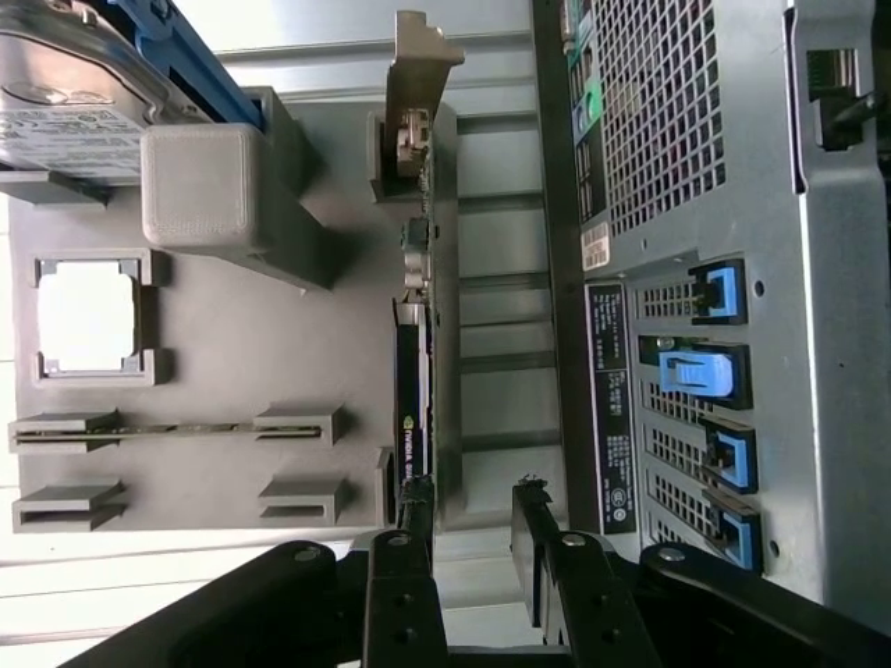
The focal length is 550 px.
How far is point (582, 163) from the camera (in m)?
0.25
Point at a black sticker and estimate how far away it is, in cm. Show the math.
Pixel: (610, 383)
Edge pixels: (595, 410), (629, 408)
Apparent size = sqrt((629 - 595)**2 + (410 - 408)**2) = 34 px
Physical size ~ 1.6 cm
Depth = focal length * physical size / apparent size = 550 * 1.6 / 34 = 25.9 cm
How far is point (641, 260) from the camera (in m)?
0.19
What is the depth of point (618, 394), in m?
0.26
